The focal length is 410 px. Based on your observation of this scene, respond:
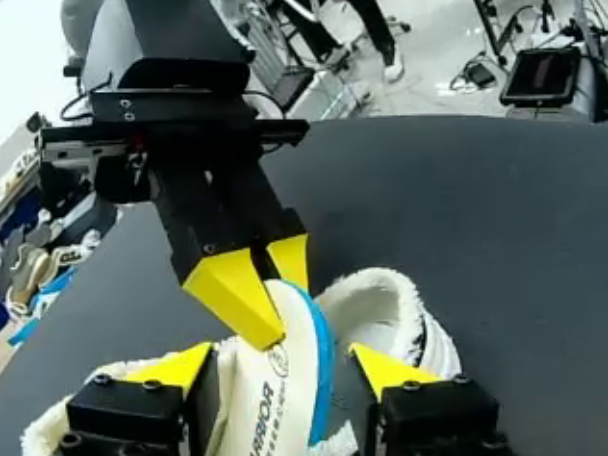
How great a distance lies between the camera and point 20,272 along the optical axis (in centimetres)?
98.9

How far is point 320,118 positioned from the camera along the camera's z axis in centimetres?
178.4

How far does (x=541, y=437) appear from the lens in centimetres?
12.6

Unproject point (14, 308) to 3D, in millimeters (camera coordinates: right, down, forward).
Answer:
(-862, 259, 982)

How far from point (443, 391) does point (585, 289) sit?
0.392 feet

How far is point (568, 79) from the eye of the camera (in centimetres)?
79.4

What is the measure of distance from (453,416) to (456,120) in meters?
0.256

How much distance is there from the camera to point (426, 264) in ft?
0.718

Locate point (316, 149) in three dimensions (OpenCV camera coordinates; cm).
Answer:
(1.2, -7.3, 37.0)

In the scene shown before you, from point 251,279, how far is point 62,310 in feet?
1.473

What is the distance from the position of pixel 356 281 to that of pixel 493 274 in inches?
2.92

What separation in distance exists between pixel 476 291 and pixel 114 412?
17.2cm

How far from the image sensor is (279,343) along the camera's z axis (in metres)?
0.141

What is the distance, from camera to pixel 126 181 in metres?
0.194

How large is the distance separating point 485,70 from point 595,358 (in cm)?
181.9

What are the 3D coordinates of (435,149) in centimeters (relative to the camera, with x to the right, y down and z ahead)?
(9.5, -5.6, 27.7)

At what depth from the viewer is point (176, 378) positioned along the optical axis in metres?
0.092

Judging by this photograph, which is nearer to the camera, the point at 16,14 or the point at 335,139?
the point at 335,139

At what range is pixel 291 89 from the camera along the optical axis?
5.678 ft

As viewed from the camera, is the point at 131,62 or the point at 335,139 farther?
the point at 335,139

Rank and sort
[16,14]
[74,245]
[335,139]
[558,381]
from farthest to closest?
[16,14] → [74,245] → [335,139] → [558,381]

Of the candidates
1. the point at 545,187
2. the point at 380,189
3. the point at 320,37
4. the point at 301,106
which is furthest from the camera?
the point at 320,37

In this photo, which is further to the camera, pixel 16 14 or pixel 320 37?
pixel 16 14
